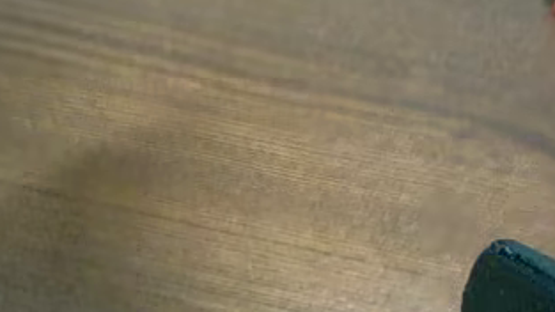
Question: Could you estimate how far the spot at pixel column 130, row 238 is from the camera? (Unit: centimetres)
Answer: approx. 24.4 cm

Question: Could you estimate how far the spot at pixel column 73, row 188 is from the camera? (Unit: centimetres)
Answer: approx. 25.2 cm

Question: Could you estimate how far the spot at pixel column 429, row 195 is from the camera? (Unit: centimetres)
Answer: approx. 28.4 cm

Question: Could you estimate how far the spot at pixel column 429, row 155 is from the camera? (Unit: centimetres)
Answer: approx. 29.7 cm

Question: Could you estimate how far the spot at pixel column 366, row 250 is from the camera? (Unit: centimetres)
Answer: approx. 26.2 cm

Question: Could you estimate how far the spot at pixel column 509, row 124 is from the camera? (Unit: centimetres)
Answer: approx. 31.7 cm

